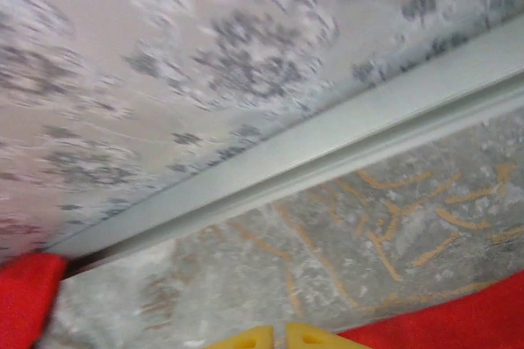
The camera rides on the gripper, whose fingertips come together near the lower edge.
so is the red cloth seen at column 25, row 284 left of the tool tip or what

yes

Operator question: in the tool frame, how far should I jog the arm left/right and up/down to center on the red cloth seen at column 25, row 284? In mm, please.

left: 197 mm, down: 95 mm

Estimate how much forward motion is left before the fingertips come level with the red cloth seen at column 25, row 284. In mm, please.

around 148 mm

